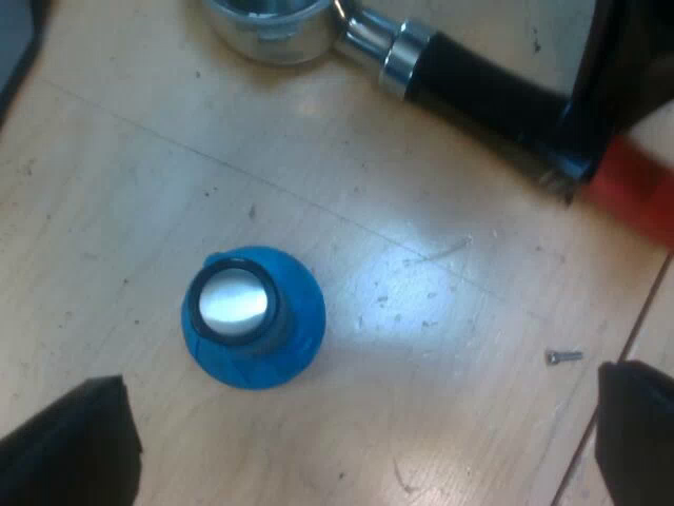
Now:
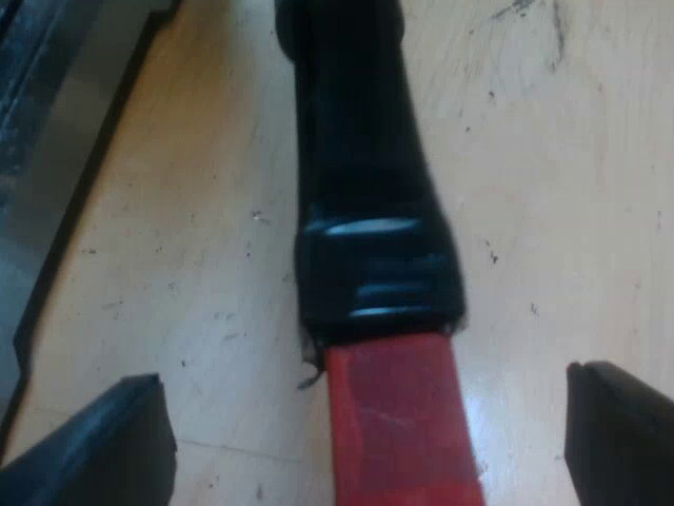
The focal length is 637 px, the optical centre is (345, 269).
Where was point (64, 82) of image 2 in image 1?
out of view
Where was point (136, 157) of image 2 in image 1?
out of view
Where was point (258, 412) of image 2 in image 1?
[266, 141]
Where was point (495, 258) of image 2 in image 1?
[538, 47]
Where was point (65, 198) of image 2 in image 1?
out of view
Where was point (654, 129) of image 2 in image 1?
out of view
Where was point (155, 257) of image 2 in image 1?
out of view
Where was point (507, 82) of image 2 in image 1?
out of view
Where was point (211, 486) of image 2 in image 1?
[208, 196]
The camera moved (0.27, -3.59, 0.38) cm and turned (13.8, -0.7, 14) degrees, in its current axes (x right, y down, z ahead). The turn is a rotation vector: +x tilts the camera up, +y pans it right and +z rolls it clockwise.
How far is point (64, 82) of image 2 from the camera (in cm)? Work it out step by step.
In image 1: out of view, so can't triangulate
Depth by eye: about 23.8 cm
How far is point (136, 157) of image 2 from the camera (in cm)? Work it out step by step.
In image 1: out of view, so can't triangulate
Depth by eye: about 28.3 cm
